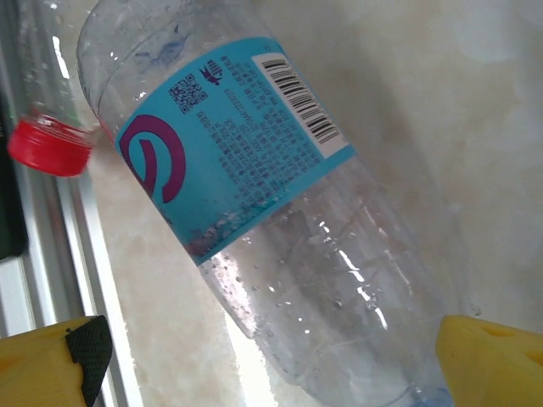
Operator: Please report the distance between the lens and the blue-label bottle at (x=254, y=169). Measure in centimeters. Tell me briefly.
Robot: The camera is separated from the blue-label bottle at (x=254, y=169) by 9.2 centimeters.
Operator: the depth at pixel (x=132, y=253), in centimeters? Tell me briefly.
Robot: The camera sees pixel (x=132, y=253) at a depth of 18.5 centimeters.
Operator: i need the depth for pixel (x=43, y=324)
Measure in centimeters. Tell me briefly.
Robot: The z-distance from the camera to pixel (x=43, y=324) is 20.0 centimeters.
